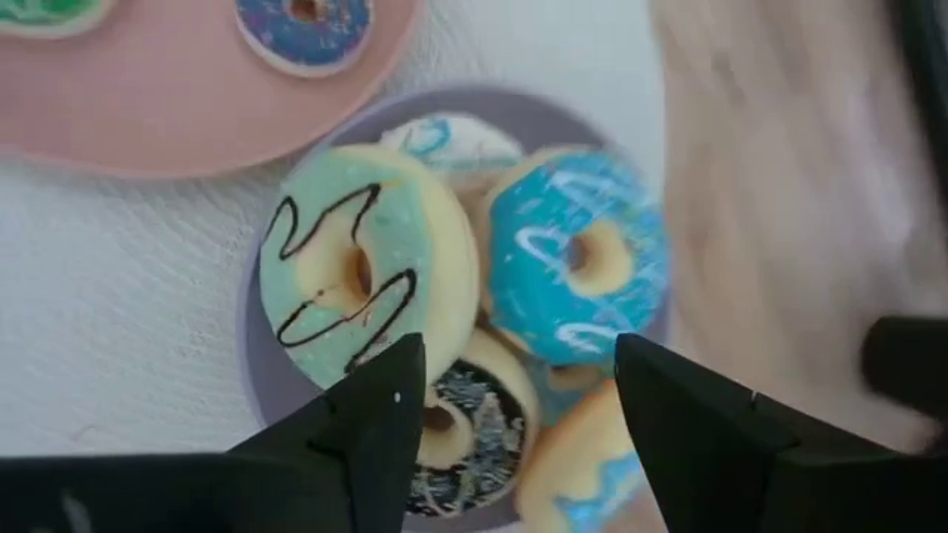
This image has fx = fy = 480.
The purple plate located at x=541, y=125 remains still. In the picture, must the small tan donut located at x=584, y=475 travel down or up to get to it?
up
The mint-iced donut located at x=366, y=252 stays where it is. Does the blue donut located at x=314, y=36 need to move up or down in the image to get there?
down
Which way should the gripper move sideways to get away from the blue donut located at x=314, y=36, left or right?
right
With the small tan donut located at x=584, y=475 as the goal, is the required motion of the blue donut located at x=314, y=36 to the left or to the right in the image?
right
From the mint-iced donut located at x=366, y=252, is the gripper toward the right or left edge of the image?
right
